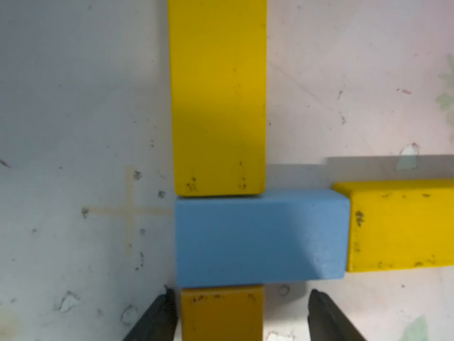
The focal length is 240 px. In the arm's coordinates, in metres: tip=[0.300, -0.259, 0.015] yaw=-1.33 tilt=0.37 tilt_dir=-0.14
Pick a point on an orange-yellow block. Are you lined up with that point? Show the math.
Orange-yellow block: at (221, 312)
Going straight down, the gripper lands at: (242, 294)
Error right in the picture ≈ -0.009 m
Error up in the picture ≈ 0.002 m
Picture right, in the arm's axes = (cos(yaw), sin(yaw)) = (cos(-1.33), sin(-1.33)) = (0.238, -0.971)
Picture up, in the arm's axes = (-sin(yaw), cos(yaw)) = (0.971, 0.238)
Move = error right × picture right + error up × picture up = -0.009 × (0.238, -0.971) + 0.002 × (0.971, 0.238) = (0.000, 0.009) m
New position = tip + move = (0.300, -0.259) + (0.000, 0.009) = (0.300, -0.250) m
Distance to move = √(0.000² + 0.009²) = 0.009 m
Lined up (within 0.02 m)? 0.009 < 0.02, so yes
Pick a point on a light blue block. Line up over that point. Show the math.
Light blue block: at (274, 236)
Going straight down, the gripper lands at: (242, 294)
Error right in the picture ≈ 0.009 m
Error up in the picture ≈ 0.028 m
Picture right, in the arm's axes = (cos(yaw), sin(yaw)) = (cos(-1.33), sin(-1.33)) = (0.238, -0.971)
Picture up, in the arm's axes = (-sin(yaw), cos(yaw)) = (0.971, 0.238)
Move = error right × picture right + error up × picture up = 0.009 × (0.238, -0.971) + 0.028 × (0.971, 0.238) = (0.029, -0.002) m
New position = tip + move = (0.300, -0.259) + (0.029, -0.002) = (0.329, -0.261) m
Distance to move = √(0.029² + (-0.002)²) = 0.029 m
Lined up before moving (within 0.02 m)? 0.029 ≥ 0.02, so no
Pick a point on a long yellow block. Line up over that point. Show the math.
Long yellow block: at (417, 222)
Going straight down, the gripper lands at: (242, 294)
Error right in the picture ≈ 0.062 m
Error up in the picture ≈ 0.029 m
Picture right, in the arm's axes = (cos(yaw), sin(yaw)) = (cos(-1.33), sin(-1.33)) = (0.238, -0.971)
Picture up, in the arm's axes = (-sin(yaw), cos(yaw)) = (0.971, 0.238)
Move = error right × picture right + error up × picture up = 0.062 × (0.238, -0.971) + 0.029 × (0.971, 0.238) = (0.043, -0.053) m
New position = tip + move = (0.300, -0.259) + (0.043, -0.053) = (0.343, -0.312) m
Distance to move = √(0.043² + (-0.053)²) = 0.068 m
Lined up before moving (within 0.02 m)? 0.068 ≥ 0.02, so no
